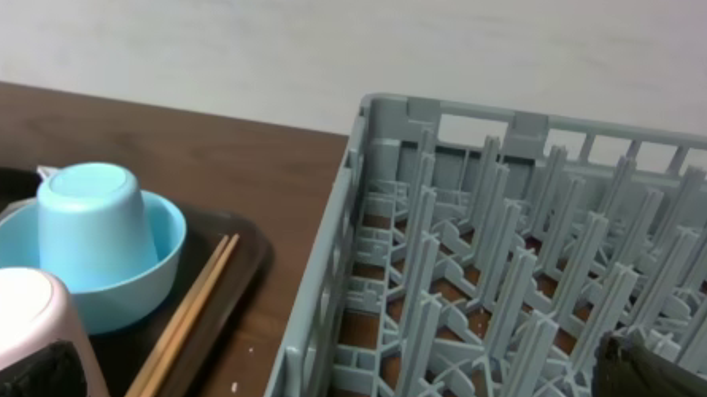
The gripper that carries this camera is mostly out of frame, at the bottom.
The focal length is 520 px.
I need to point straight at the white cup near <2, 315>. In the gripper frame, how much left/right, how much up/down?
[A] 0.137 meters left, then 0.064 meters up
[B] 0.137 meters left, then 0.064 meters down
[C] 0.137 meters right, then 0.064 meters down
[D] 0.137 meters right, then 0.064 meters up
B
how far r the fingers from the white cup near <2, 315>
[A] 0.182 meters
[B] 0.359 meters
A
